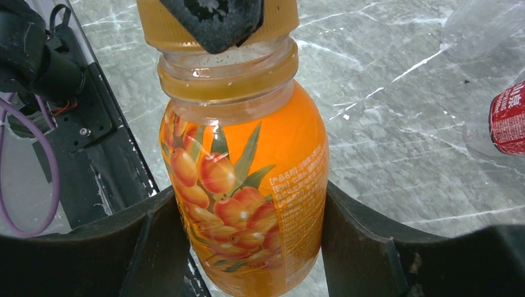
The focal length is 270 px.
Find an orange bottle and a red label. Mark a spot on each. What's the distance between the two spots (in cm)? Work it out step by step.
Orange bottle: pixel (247, 204), depth ≈ 7.7 cm
Red label: pixel (509, 120), depth ≈ 25.9 cm
Gap in the image plane ≈ 24.5 cm
Depth gap = 25.9 − 7.7 = 18.2 cm
Total distance = √(gap in the image plane² + depth gap²) = √(24.5² + 18.2²) = 30.5 cm
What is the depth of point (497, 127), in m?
0.271
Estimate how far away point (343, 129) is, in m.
0.342
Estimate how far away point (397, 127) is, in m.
0.336
